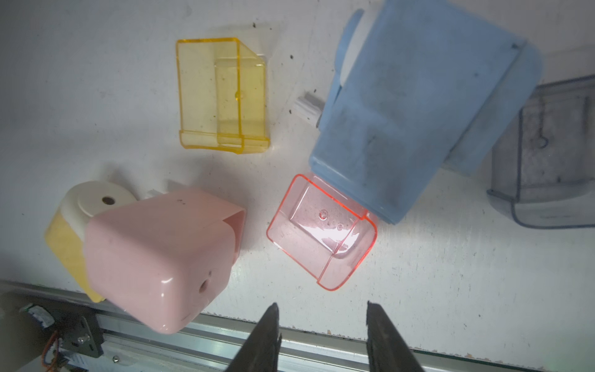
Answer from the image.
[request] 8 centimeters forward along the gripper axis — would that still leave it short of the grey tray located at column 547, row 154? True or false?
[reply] False
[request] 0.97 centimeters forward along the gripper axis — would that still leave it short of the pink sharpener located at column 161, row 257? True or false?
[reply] True
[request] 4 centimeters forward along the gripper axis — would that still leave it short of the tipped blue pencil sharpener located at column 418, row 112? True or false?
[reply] False
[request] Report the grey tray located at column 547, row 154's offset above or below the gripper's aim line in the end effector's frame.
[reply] 54 millimeters up
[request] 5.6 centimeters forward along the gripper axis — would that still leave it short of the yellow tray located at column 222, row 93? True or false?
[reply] True
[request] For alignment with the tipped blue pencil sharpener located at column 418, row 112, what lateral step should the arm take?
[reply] 39 millimeters right
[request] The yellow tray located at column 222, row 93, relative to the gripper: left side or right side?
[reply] Left
